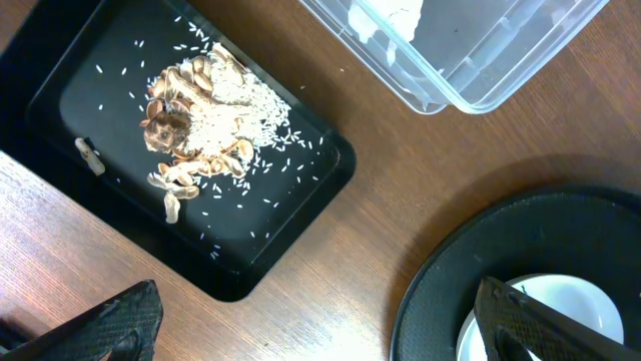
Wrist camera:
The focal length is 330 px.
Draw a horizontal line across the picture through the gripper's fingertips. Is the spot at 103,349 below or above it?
In the picture, the spot at 103,349 is below the gripper's fingertips.
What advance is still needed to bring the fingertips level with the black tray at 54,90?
In the pointing direction, the distance still to close between the jaws and the black tray at 54,90 is 22.3 cm.
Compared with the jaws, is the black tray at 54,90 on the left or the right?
To center on the black tray at 54,90, the arm must translate left.
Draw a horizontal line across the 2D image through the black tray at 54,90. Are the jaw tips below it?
Yes.
